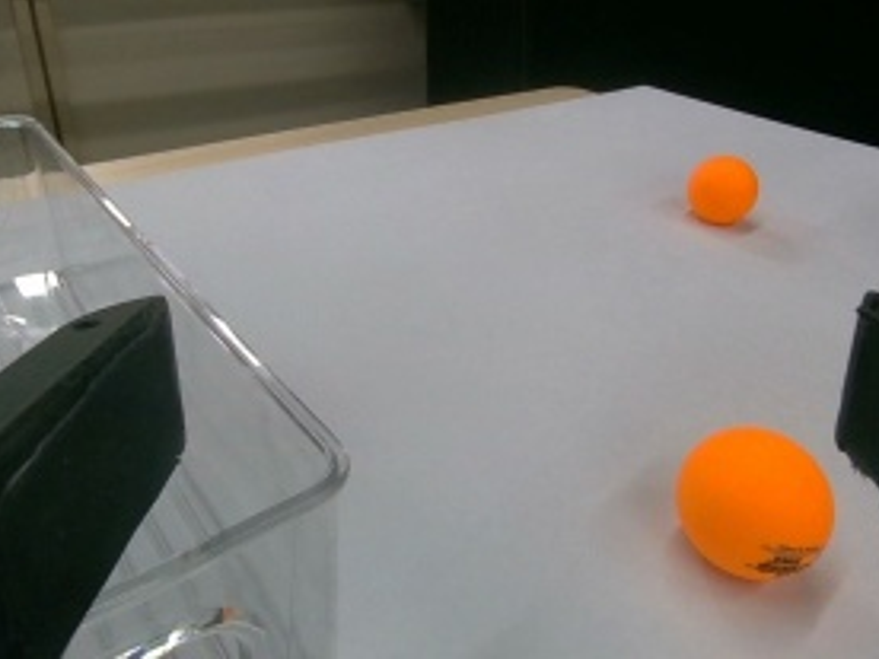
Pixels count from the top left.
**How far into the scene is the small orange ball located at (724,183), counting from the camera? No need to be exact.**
Roughly 39 centimeters

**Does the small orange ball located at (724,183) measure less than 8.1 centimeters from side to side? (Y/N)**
Y

